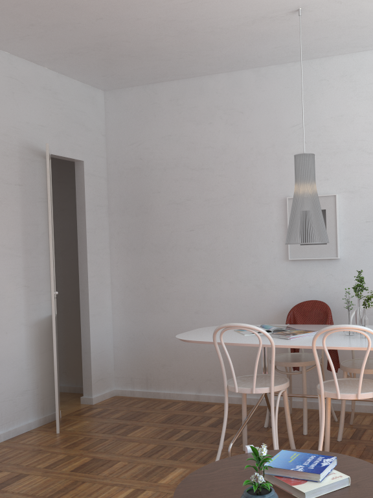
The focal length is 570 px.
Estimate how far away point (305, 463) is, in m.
1.641
